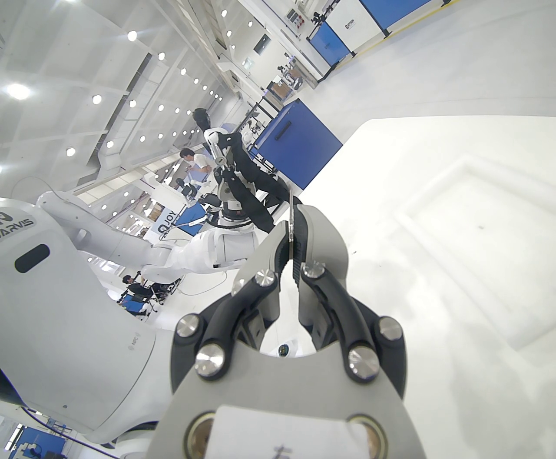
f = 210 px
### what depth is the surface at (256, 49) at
about 5831 millimeters

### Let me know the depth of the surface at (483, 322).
about 237 millimeters

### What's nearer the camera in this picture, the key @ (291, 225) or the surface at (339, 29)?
the key @ (291, 225)

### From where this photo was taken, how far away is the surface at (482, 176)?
about 317 millimeters

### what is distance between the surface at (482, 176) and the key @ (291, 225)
about 364 millimeters

